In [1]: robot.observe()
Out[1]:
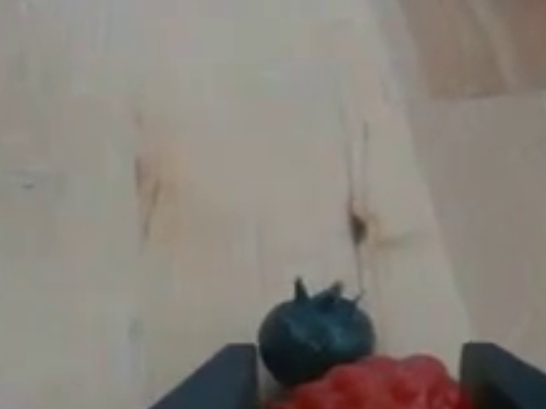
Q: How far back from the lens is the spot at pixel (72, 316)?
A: about 11.2 centimeters
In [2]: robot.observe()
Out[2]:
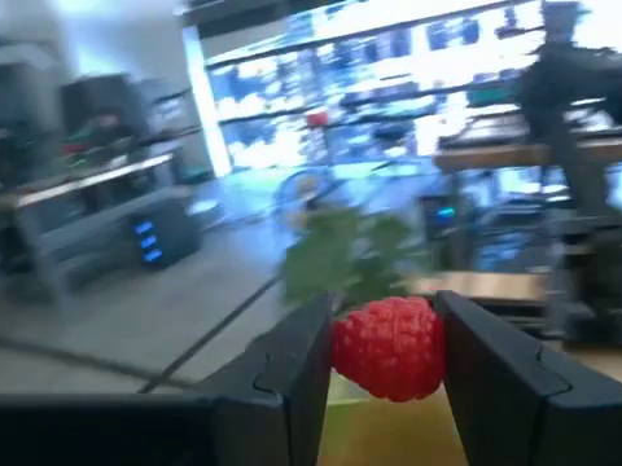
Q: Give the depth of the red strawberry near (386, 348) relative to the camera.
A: about 8.6 centimeters
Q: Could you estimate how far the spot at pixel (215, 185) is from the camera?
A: about 517.3 centimeters
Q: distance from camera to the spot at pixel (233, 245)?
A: about 389.0 centimeters
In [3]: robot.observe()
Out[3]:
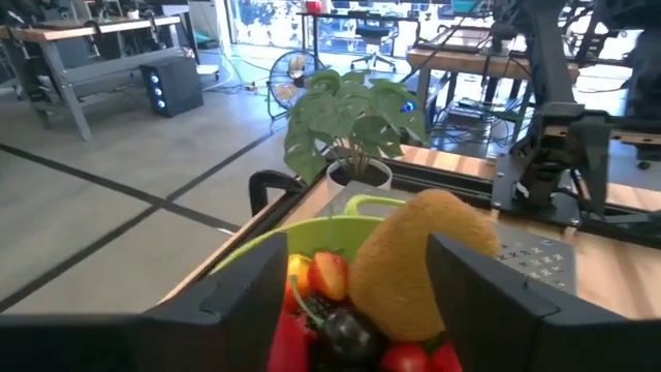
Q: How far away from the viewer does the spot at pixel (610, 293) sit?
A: about 40.7 centimeters
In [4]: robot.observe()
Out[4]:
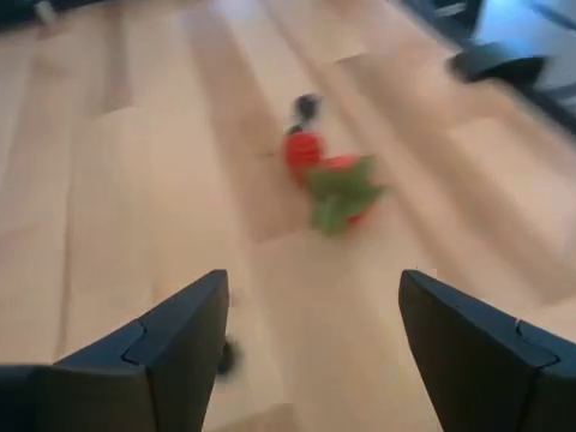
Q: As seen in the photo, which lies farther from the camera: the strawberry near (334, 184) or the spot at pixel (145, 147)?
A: the spot at pixel (145, 147)
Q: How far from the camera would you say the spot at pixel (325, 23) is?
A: about 32.9 centimeters
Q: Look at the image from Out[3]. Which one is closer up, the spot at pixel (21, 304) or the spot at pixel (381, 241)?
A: the spot at pixel (381, 241)
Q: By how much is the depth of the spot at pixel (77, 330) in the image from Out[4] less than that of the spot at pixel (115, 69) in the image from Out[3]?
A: 288.9 centimeters
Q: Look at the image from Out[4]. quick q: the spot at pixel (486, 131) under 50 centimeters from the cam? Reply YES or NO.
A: YES
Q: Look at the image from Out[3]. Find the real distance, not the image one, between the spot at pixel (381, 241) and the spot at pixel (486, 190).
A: about 51.4 centimeters
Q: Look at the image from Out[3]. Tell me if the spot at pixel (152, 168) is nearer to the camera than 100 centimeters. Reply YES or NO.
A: NO
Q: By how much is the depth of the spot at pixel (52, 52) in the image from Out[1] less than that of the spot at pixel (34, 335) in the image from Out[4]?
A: 3.1 centimeters
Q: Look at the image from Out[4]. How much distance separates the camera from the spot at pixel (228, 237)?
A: about 19.6 centimeters
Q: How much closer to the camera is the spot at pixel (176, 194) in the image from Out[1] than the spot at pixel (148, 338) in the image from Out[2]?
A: 248.9 centimeters
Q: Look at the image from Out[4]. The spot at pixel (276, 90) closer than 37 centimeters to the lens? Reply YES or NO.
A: YES
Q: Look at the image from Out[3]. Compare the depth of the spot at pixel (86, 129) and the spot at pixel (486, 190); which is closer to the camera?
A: the spot at pixel (486, 190)
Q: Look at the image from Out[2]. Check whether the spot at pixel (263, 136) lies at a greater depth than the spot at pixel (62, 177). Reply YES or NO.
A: YES
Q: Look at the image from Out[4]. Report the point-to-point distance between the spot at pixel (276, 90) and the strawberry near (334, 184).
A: about 12.4 centimeters
